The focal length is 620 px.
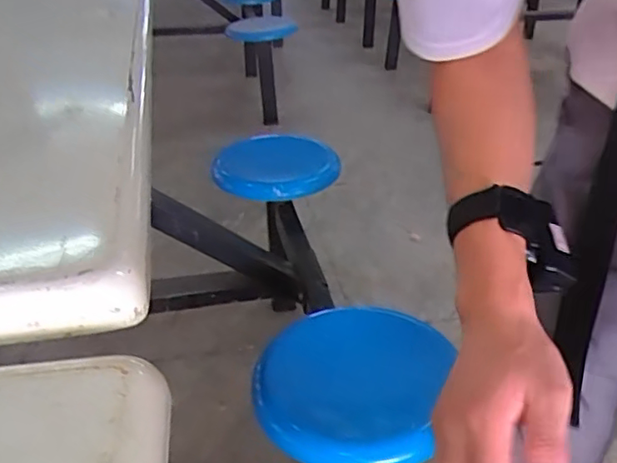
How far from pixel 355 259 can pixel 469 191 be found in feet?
4.503

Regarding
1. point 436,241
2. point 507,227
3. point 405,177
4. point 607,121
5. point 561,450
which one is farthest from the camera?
point 405,177

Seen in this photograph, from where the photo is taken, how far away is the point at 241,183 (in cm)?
138.3

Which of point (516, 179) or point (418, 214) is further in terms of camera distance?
point (418, 214)

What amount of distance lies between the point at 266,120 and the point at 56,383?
2.413m

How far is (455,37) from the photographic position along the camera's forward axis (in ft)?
1.450

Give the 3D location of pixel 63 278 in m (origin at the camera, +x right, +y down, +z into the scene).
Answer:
(-0.163, 0.031, 0.415)

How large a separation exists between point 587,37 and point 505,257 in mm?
215

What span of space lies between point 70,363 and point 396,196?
1.796 meters

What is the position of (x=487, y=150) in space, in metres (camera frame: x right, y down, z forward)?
(0.132, -0.060, 0.452)

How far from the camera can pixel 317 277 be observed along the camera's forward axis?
1.131m

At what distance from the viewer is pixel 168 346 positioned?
1.323 metres

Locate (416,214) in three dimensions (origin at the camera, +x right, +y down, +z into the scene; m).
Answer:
(0.344, -0.054, 1.946)

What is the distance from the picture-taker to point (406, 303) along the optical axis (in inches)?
62.87

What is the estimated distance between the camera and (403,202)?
6.726ft

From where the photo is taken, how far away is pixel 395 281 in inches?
66.22

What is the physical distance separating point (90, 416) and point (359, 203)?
180.2 cm

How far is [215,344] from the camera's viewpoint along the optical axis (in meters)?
1.408

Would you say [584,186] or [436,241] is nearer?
[584,186]

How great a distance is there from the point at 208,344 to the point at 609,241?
1.059m

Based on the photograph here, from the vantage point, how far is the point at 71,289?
16.13 inches

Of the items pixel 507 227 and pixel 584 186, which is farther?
pixel 584 186

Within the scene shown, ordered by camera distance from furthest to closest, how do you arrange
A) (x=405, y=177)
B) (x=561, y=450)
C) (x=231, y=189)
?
(x=405, y=177) > (x=231, y=189) > (x=561, y=450)
